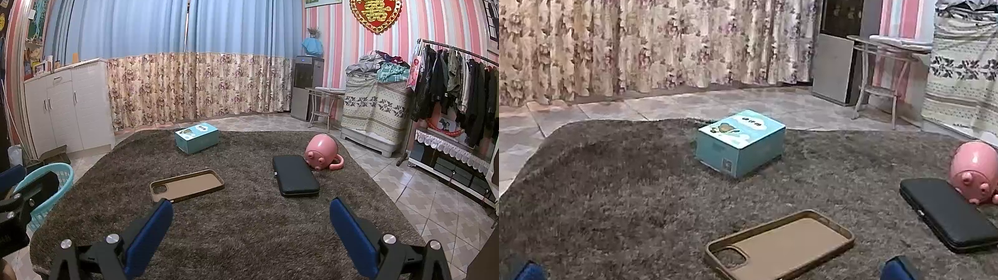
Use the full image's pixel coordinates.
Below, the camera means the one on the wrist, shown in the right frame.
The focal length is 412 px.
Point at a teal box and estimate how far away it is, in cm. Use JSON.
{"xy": [741, 143], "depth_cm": 50.9}
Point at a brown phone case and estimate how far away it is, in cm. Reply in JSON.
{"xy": [780, 249], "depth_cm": 38.6}
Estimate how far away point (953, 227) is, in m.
0.402
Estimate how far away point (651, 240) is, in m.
0.387
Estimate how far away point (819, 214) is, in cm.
43.9
